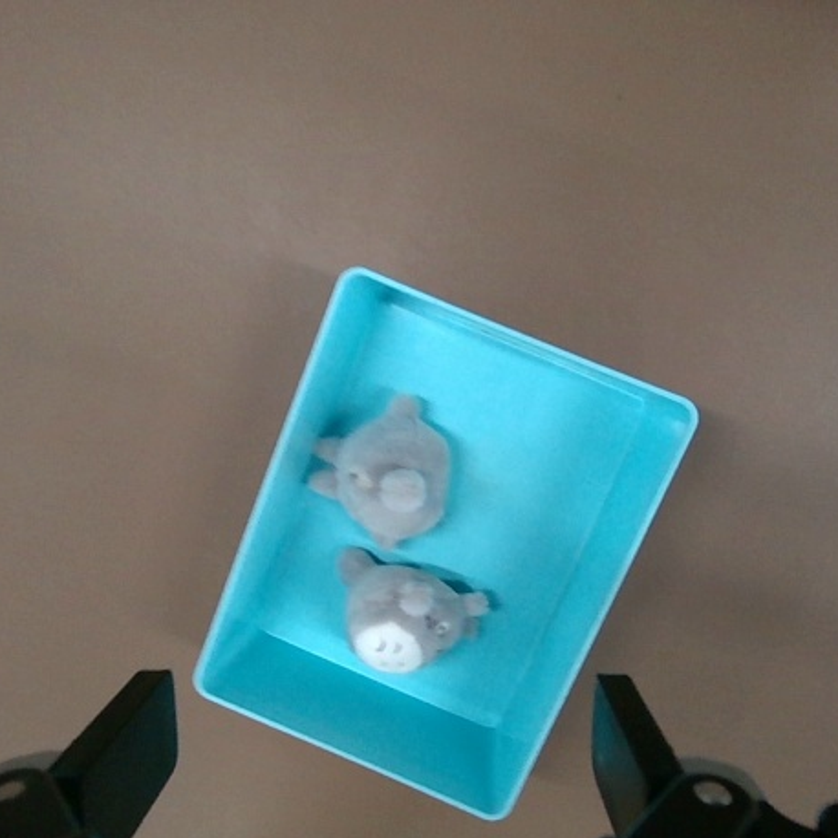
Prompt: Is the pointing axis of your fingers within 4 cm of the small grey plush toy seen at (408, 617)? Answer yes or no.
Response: no

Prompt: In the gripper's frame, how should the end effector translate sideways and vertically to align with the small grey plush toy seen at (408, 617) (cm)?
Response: left: 0.4 cm; down: 8.7 cm

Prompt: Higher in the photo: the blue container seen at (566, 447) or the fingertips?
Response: the blue container seen at (566, 447)

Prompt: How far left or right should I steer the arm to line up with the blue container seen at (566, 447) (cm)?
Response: right: 11.7 cm

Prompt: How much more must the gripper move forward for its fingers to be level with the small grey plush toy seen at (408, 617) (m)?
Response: ~0.330 m

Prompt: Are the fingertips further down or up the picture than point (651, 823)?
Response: up

